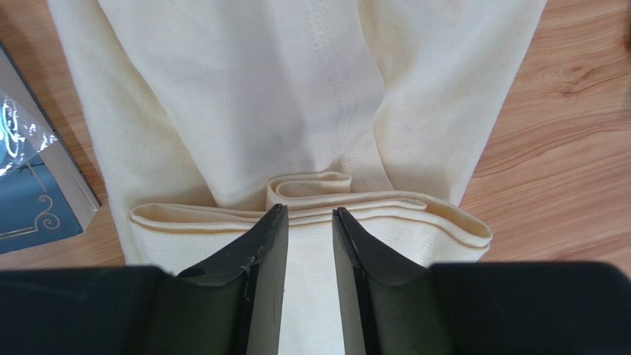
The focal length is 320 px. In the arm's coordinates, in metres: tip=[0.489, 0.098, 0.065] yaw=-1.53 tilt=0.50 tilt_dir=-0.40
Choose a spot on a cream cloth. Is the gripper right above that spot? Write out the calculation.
Cream cloth: pixel (259, 96)
Where the gripper would land: (297, 182)
Offset right in the image ≈ -0.017 m
Offset up in the image ≈ 0.048 m
Image right, in the arm's axes = (cos(yaw), sin(yaw)) = (cos(-1.53), sin(-1.53)) = (0.041, -0.999)
Image up, in the arm's axes = (-sin(yaw), cos(yaw)) = (0.999, 0.041)
Move = offset right × image right + offset up × image up = -0.017 × (0.041, -0.999) + 0.048 × (0.999, 0.041) = (0.047, 0.019) m
Goal = tip + move = (0.489, 0.098) + (0.047, 0.019) = (0.536, 0.117) m
Distance to move = √(0.047² + 0.019²) = 0.051 m
Lined up (within 0.02 m)? 0.051 ≥ 0.02, so no
